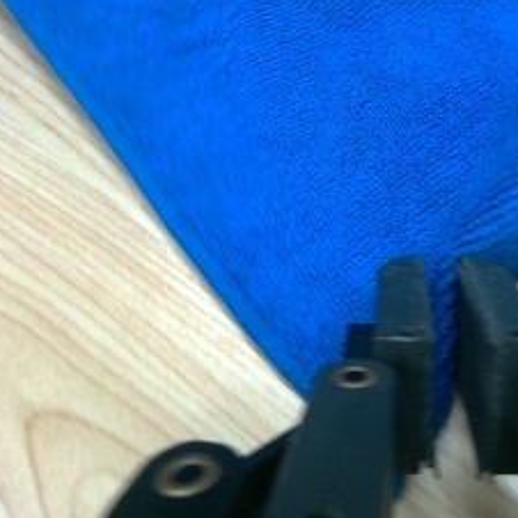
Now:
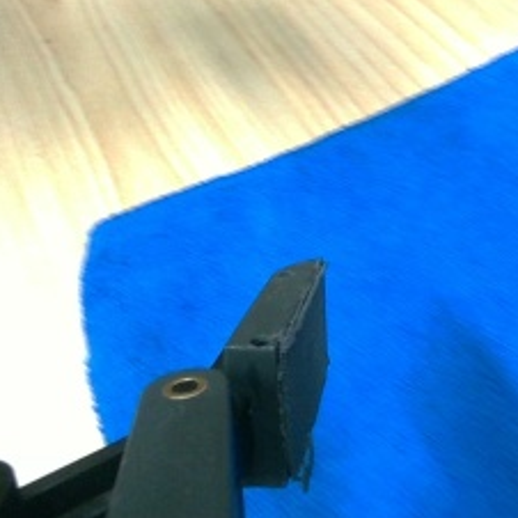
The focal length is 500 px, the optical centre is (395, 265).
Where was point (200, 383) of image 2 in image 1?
on the gripper
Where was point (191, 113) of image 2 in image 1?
out of view
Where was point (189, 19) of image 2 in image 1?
out of view
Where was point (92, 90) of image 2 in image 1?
out of view
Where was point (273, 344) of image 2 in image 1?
on the gripper
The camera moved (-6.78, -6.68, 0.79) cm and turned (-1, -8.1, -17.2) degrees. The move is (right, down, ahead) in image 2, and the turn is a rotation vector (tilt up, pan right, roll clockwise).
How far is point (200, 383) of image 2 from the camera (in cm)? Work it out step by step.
Match in image 1: it moves with the camera, so can't triangulate
Depth by eye ≈ 6.6 cm
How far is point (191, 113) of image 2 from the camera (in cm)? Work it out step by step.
Match in image 1: out of view, so can't triangulate
Depth by eye ≈ 18.8 cm
